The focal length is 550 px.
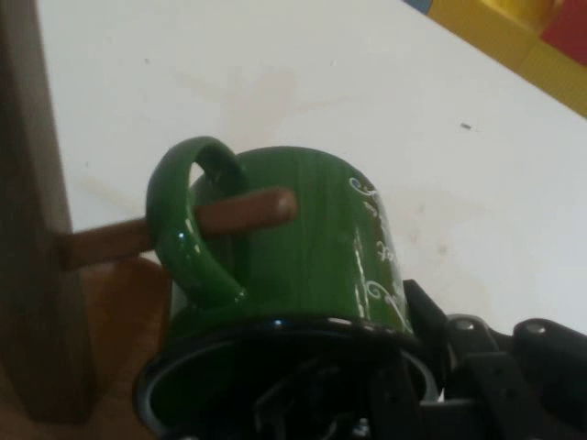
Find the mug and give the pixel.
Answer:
[312, 247]

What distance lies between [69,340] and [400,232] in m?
0.23

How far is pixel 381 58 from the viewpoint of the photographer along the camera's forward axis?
448mm

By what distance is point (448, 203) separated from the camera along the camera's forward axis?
37.5cm

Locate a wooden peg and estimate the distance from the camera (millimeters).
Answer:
[244, 214], 133 millimeters

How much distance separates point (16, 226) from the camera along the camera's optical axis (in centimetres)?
12.5

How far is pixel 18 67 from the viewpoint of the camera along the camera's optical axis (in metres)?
0.10

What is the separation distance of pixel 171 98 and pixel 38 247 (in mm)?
255

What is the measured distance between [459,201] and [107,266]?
0.23 metres

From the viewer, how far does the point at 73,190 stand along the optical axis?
0.32 meters

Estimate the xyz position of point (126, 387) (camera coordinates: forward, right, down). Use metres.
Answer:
(0.253, -0.076, 0.076)

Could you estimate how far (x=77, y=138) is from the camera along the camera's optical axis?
33.7 cm

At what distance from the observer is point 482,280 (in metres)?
0.34

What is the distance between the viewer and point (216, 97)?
15.04 inches

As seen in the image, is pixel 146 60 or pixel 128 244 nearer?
pixel 128 244

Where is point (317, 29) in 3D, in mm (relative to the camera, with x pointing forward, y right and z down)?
(451, 19, -154)

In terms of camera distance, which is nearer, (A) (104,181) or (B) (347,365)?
(B) (347,365)

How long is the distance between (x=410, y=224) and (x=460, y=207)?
4.3 cm

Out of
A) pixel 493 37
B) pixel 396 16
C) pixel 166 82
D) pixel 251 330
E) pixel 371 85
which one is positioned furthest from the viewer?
pixel 493 37
